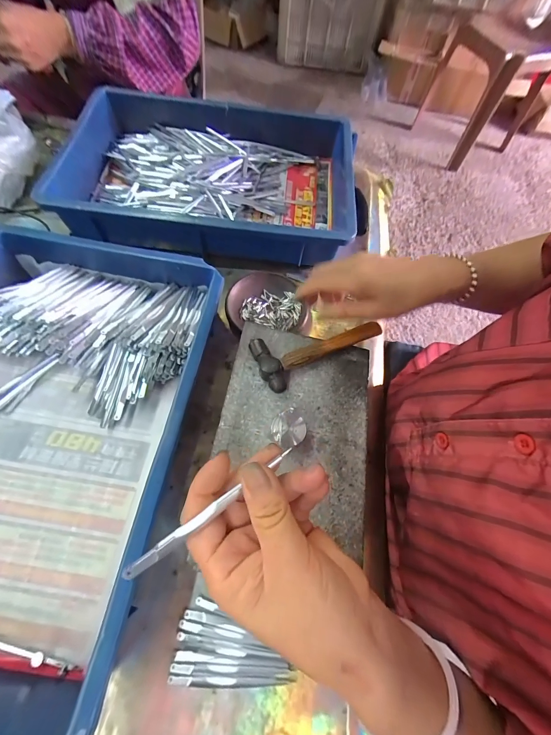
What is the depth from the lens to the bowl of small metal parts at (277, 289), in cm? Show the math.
Edges: (225, 307), (307, 308)
True size parallel to the image plane ≈ 11.8 cm
Apparent size = √((307 - 225)² + (308 - 307)²) = 82 px
Focal length ≈ 300 px
Depth = focal length × true size / apparent size = 300 × 11.8 / 82 = 43.2 cm
